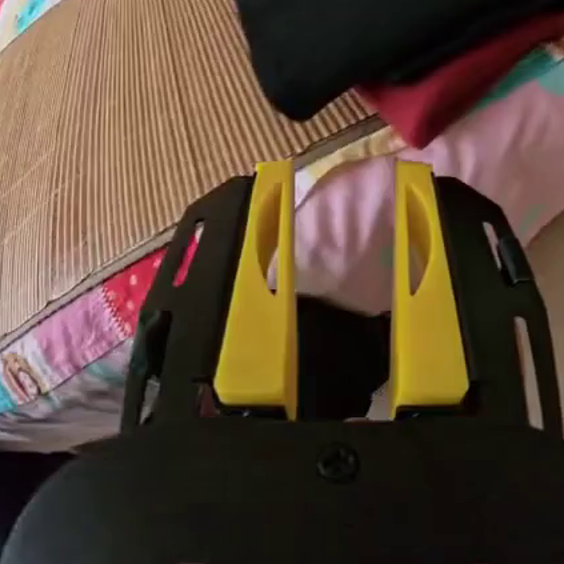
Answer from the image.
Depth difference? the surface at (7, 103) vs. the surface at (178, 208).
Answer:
0.255 m
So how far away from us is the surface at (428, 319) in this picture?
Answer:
0.073 m
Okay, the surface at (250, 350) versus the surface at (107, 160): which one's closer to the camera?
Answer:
The surface at (250, 350)
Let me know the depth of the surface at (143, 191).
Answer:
0.330 m
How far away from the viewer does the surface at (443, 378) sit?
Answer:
0.065 m
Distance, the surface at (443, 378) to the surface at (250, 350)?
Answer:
0.037 m
